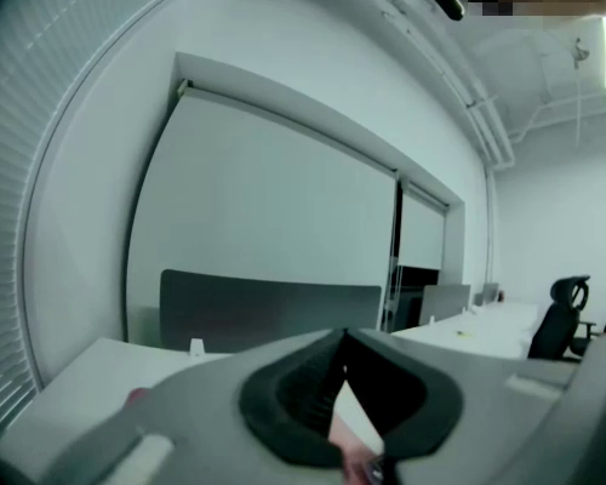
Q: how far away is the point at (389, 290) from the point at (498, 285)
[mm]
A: approx. 2243 mm
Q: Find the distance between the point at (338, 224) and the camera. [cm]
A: approx. 94.3 cm
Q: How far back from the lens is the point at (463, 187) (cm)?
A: approx. 130.7 cm
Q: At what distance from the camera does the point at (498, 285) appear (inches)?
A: approx. 65.9 in
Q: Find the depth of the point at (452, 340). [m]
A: approx. 0.688 m
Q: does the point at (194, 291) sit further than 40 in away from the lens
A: no
